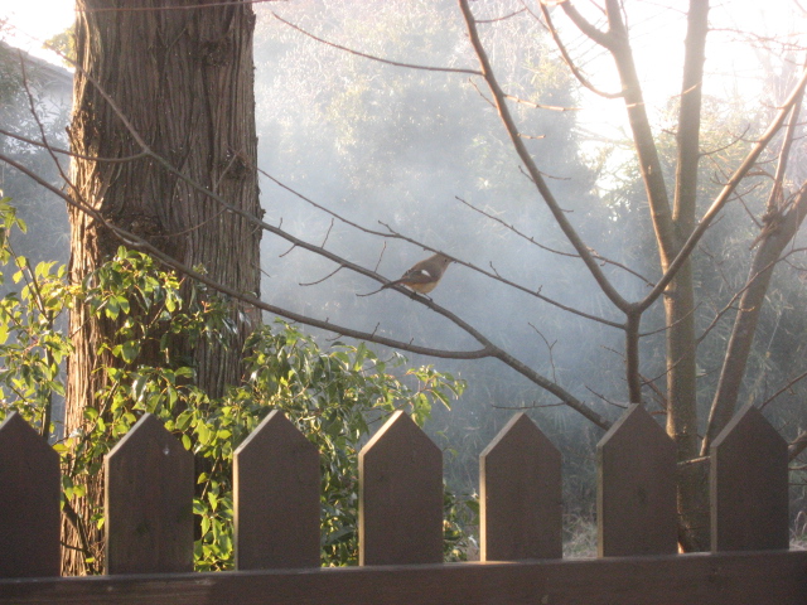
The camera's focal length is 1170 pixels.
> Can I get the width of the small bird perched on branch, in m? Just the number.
0.05
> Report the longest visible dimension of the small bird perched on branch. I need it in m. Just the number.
0.14
